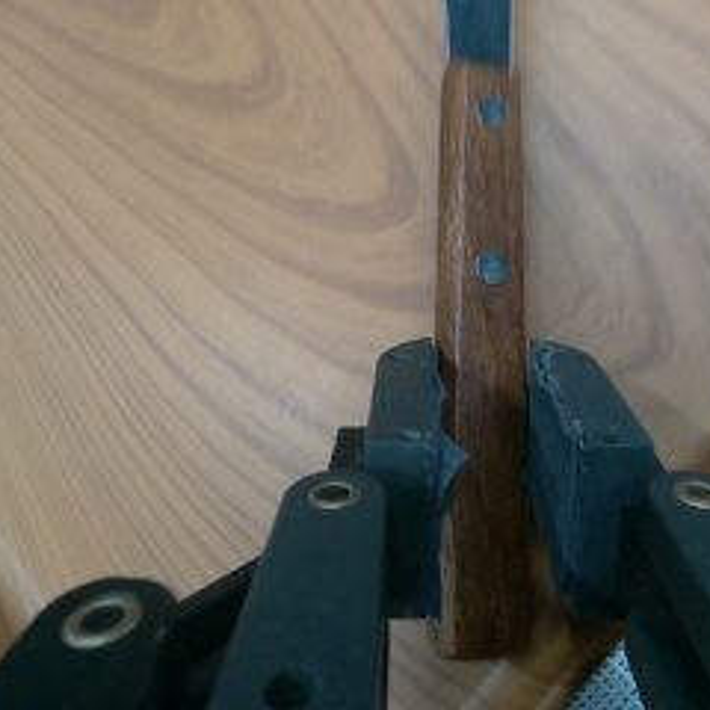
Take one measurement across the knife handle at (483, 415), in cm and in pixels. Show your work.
Actual size ~ 8.8 cm
Endpoints: (481, 655), (487, 66)
Size in the image = sqrt((487 - 481)**2 + (655 - 66)**2) = 589 px
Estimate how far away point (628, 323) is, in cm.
11.5
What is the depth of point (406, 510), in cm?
7.4
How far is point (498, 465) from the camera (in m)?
0.090
